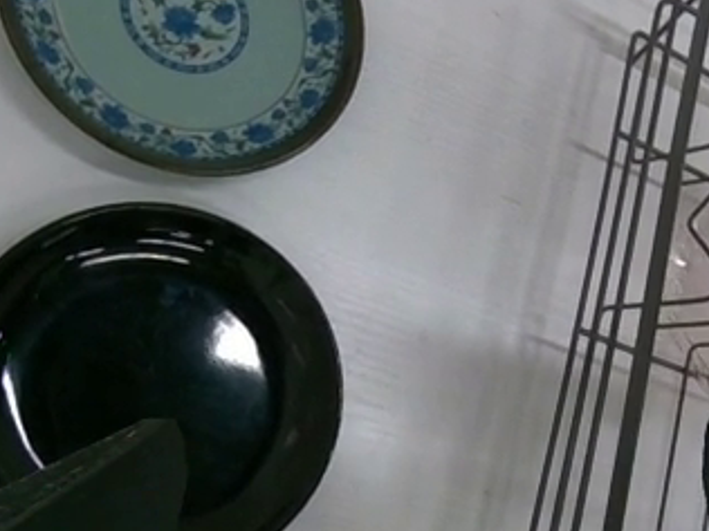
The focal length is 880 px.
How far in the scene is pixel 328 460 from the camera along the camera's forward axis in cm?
37.4

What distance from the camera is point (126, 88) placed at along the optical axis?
384mm

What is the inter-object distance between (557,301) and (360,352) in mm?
112

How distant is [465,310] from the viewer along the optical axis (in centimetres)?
42.4

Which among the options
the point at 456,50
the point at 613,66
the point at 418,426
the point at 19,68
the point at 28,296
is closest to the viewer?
the point at 28,296

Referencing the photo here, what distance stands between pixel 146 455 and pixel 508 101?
1.160 feet

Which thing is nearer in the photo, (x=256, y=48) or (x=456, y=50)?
(x=256, y=48)

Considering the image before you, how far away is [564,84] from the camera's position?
470mm

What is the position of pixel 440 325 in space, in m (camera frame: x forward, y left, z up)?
(0.417, -0.042, -0.029)

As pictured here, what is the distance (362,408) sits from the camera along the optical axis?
396 millimetres

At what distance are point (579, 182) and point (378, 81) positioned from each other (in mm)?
120

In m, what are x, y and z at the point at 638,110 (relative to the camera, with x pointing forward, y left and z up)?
(0.481, -0.158, 0.086)

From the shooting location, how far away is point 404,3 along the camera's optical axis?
444 millimetres

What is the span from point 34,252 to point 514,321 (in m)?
0.218

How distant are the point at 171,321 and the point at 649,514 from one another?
26.1cm

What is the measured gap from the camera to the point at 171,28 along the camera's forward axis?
15.60 inches

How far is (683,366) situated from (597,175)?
0.377 ft

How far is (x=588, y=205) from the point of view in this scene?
1.513 feet

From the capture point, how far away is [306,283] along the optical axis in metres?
0.382

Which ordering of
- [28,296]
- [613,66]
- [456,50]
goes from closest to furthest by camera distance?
[28,296]
[456,50]
[613,66]

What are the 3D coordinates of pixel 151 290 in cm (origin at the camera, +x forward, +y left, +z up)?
(36.9, 8.1, -1.1)

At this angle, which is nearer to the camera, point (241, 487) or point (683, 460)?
point (241, 487)

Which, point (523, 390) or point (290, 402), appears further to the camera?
point (523, 390)
